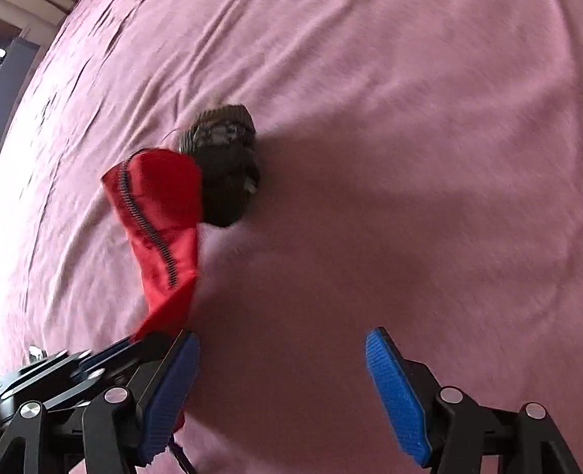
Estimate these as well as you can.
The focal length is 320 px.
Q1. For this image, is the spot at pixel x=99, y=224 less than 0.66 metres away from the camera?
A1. yes

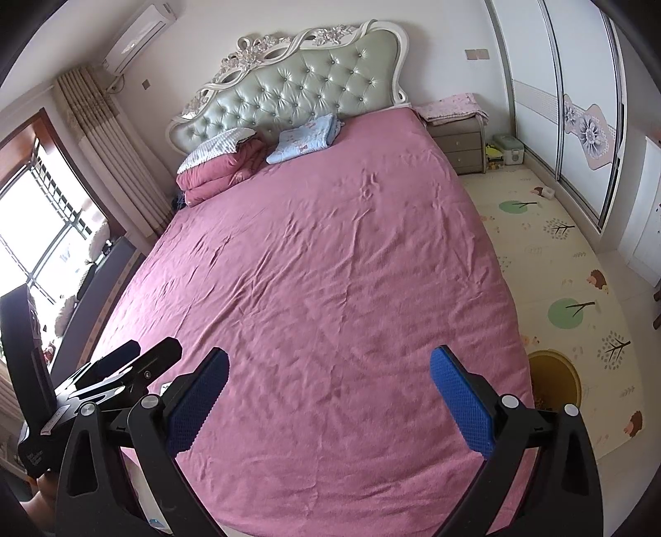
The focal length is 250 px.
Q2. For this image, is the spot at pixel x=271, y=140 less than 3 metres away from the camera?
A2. yes

